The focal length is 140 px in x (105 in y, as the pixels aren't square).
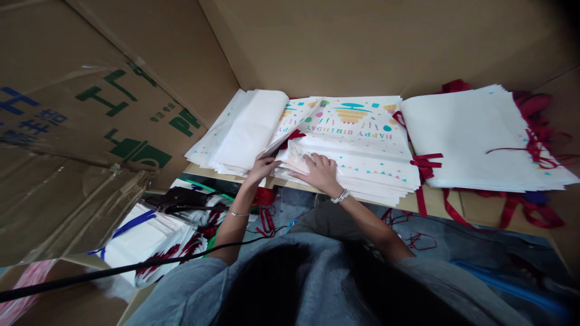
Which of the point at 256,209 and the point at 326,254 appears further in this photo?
the point at 256,209

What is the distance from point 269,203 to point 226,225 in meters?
0.722

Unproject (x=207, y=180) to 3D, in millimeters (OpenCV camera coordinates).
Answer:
(-734, 203, 1294)

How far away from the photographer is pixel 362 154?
451mm

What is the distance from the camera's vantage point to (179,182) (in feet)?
2.786

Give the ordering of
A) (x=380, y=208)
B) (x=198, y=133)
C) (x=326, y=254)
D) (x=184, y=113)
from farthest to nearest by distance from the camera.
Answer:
(x=380, y=208) > (x=198, y=133) > (x=184, y=113) > (x=326, y=254)

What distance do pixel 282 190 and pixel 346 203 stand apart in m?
0.884

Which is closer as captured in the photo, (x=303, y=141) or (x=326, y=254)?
(x=326, y=254)

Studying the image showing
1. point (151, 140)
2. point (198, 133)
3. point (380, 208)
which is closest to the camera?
point (151, 140)

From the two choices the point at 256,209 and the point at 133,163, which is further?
the point at 256,209

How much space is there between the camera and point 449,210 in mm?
392

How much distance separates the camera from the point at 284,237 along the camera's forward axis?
41.7 centimetres

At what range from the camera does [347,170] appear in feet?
1.402

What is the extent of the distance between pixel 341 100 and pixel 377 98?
14.8cm

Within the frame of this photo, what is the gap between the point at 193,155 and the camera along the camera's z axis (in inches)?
21.17

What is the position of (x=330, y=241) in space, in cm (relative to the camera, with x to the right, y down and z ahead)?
(12.9, 31.7, 43.6)

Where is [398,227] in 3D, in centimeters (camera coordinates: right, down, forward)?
(79.7, 61.4, 102.7)

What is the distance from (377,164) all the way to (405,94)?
434mm

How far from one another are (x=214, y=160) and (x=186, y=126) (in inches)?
7.96

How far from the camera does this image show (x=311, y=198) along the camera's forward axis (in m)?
1.173

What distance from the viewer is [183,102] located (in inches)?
18.44

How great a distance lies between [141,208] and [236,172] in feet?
1.966

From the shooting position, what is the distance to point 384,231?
33.6cm
